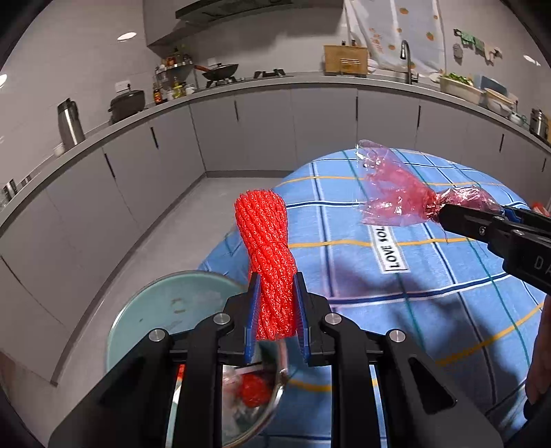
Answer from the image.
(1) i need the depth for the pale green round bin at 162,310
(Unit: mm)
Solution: 262 mm
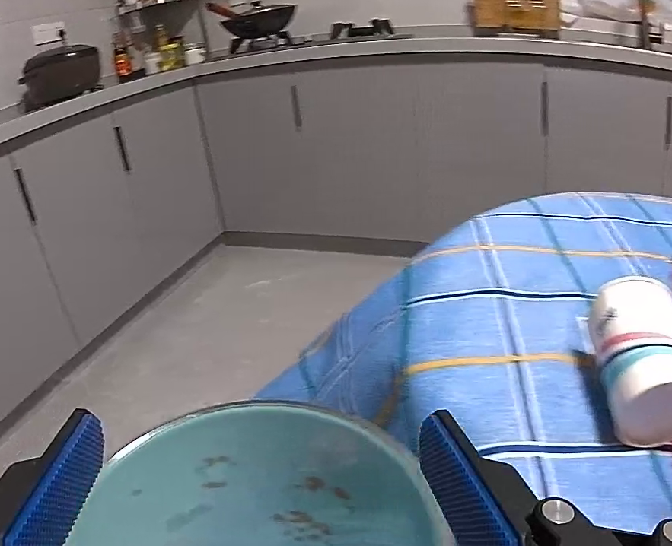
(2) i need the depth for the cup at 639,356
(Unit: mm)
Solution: 216 mm
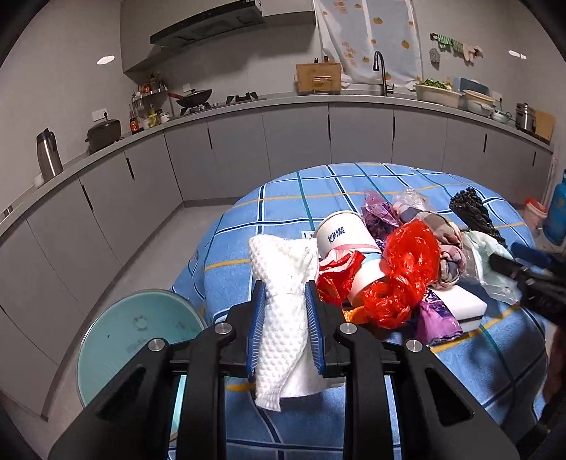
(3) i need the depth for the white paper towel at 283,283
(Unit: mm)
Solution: 118 mm
